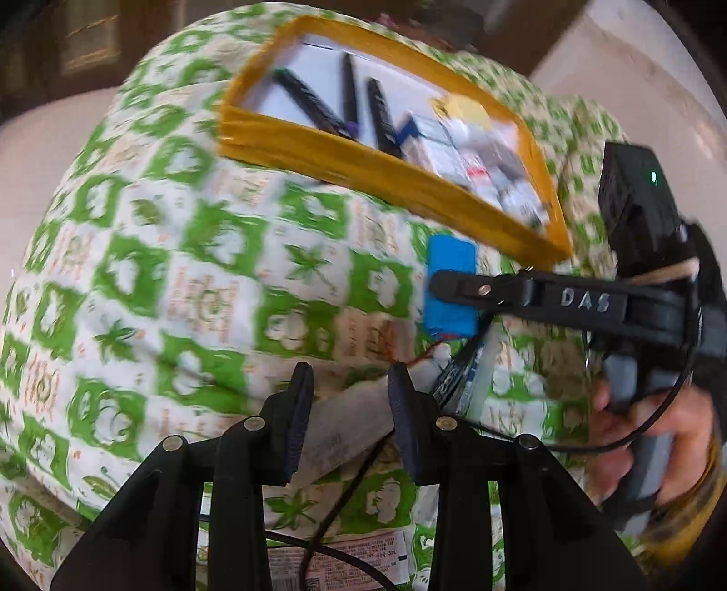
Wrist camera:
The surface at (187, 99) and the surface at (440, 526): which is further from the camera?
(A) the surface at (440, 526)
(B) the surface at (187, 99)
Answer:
B
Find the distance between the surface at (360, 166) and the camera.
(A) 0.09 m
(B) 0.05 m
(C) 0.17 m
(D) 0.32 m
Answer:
C
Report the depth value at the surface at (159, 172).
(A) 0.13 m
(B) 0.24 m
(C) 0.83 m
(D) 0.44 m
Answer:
A
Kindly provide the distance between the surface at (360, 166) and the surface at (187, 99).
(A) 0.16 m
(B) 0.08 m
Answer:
A
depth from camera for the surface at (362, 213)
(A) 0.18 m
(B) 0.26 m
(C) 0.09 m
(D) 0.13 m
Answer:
A
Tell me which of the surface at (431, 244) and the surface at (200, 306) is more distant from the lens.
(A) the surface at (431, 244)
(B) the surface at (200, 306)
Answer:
A
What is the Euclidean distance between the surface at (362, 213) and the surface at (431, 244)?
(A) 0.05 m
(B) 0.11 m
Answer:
A
